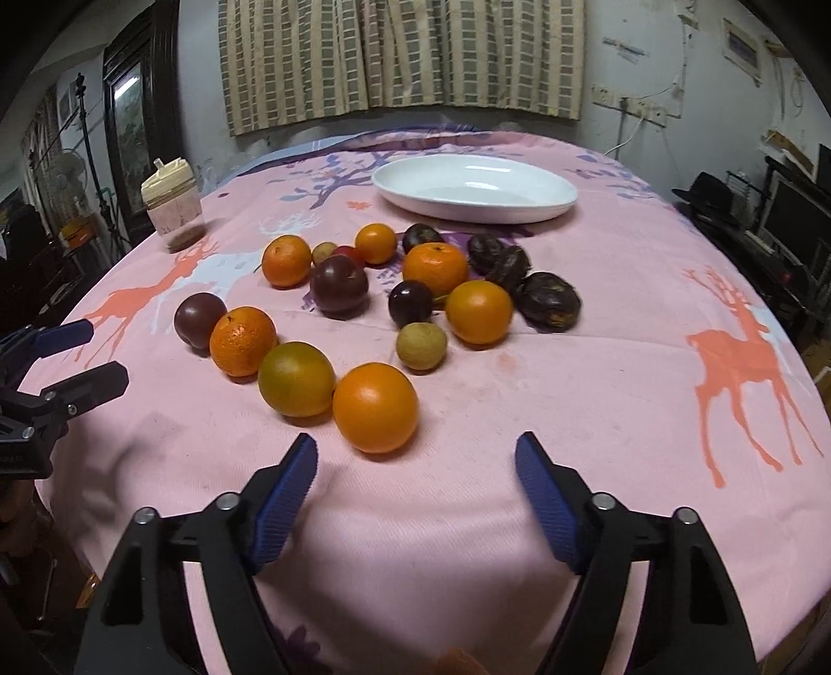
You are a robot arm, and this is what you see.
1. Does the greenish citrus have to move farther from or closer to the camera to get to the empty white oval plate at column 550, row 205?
farther
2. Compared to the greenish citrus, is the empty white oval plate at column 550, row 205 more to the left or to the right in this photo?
right
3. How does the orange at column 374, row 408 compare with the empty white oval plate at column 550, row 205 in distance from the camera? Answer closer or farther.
closer
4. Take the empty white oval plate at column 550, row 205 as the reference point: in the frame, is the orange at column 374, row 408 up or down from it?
down
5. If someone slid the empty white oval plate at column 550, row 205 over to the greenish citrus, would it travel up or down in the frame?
down
